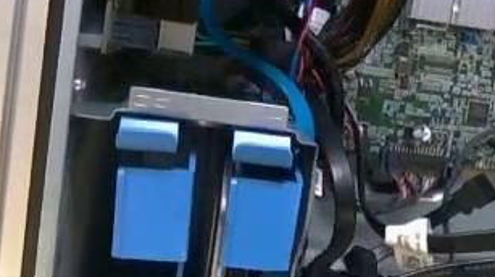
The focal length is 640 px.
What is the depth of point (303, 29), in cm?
22.5
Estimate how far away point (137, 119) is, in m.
0.175
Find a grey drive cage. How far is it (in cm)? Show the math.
Position in the image: (203, 113)
Edge pixels: (111, 218), (308, 222)
Span in pixels = √((308 - 111)² + (222 - 218)²) = 197 px
Physical span ≈ 5.6 cm
Distance from the camera = focal length · physical span / span in pixels = 640 · 5.6 / 197 = 18.2 cm
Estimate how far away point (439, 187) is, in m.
0.320
